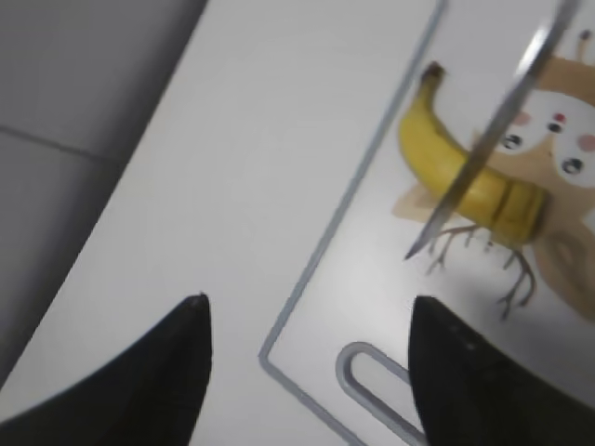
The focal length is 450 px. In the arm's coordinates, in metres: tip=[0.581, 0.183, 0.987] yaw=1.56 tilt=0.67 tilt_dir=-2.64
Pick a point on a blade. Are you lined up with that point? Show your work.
Blade: pixel (493, 122)
Spot straight below the gripper: (417, 320)
Error right in the image ≈ 0.058 m
Error up in the image ≈ 0.132 m
Image right, in the arm's axes = (cos(yaw), sin(yaw)) = (cos(1.56), sin(1.56)) = (0.011, 1.000)
Image up, in the arm's axes = (-sin(yaw), cos(yaw)) = (-1.000, 0.011)
Move = error right * image right + error up * image up = 0.058 * (0.011, 1.000) + 0.132 * (-1.000, 0.011) = (-0.131, 0.059) m
Target = tip + move = (0.581, 0.183) + (-0.131, 0.059) = (0.450, 0.242) m
Length of the move = sqrt((-0.131)^2 + 0.059^2) = 0.144 m
Lined up (within 0.02 m)? 0.144 >= 0.02, so no
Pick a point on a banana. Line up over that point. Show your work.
Banana: pixel (437, 158)
Spot straight below the gripper: (417, 320)
Error right in the image ≈ 0.022 m
Error up in the image ≈ 0.101 m
Image right, in the arm's axes = (cos(yaw), sin(yaw)) = (cos(1.56), sin(1.56)) = (0.011, 1.000)
Image up, in the arm's axes = (-sin(yaw), cos(yaw)) = (-1.000, 0.011)
Move = error right * image right + error up * image up = 0.022 * (0.011, 1.000) + 0.101 * (-1.000, 0.011) = (-0.101, 0.023) m
Target = tip + move = (0.581, 0.183) + (-0.101, 0.023) = (0.480, 0.206) m
Length of the move = sqrt((-0.101)^2 + 0.023^2) = 0.104 m
Lined up before moving (within 0.02 m)? 0.104 >= 0.02, so no
